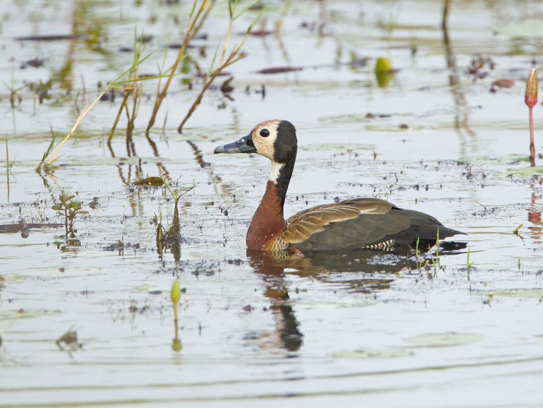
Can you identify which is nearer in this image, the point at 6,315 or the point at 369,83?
the point at 6,315

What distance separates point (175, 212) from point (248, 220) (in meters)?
1.96

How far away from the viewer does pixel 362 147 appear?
2225 cm

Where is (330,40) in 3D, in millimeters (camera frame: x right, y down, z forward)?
(1214, -3334, 39533)

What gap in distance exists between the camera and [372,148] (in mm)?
21908

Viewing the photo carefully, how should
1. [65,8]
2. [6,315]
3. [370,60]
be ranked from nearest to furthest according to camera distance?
1. [6,315]
2. [370,60]
3. [65,8]

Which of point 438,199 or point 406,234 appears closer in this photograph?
point 406,234

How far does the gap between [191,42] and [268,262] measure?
2421cm

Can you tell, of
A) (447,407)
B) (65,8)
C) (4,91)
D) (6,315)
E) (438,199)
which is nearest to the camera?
(447,407)

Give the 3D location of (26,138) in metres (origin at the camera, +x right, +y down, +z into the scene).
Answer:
(-3.00, -0.80, 23.64)

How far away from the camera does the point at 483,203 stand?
17.7 m

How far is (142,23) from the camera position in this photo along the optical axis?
4362cm

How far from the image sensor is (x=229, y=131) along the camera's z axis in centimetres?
2406

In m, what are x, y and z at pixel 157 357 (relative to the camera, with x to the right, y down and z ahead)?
(-0.62, 0.83, 10.49)

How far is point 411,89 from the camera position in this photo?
1174 inches

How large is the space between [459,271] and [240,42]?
24.0 meters

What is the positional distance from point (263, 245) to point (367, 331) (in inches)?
160

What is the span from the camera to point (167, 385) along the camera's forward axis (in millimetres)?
9765

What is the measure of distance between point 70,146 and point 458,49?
14.6 metres

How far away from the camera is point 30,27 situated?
41275 millimetres

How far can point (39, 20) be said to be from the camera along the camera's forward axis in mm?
43119

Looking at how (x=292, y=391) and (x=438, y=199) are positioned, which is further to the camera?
(x=438, y=199)

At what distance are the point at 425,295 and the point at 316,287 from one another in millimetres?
860
